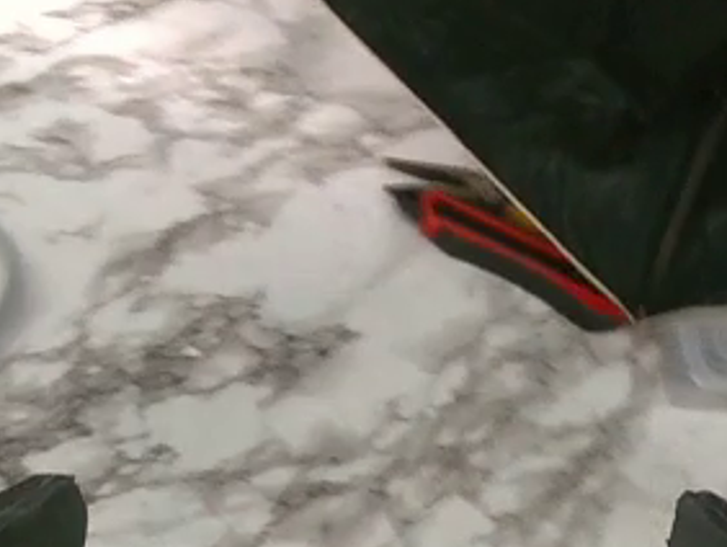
I'm wondering how far the spot at 155,16 is from the spot at 457,344. Use centimetres. Number only.

27.4

Estimate how far the spot at 315,78 lies from the spot at 212,300 in the physical scene. Use centimetres. Number only.

18.1

checking depth order, the spot at 426,427 or the spot at 315,78 nearer the camera?

spot at 426,427

Which has the lower depth value, the spot at 212,300 or the spot at 155,16?

spot at 212,300

Tell me the distance between the camera and the spot at 70,254. Use centimetres. Number only.

52.9

From the camera, how far is the spot at 127,525 in centimetres? Number only.

45.7

Please tell me the depth of the spot at 457,344 as seen from the camera. Use centimetres. Number only.

56.3

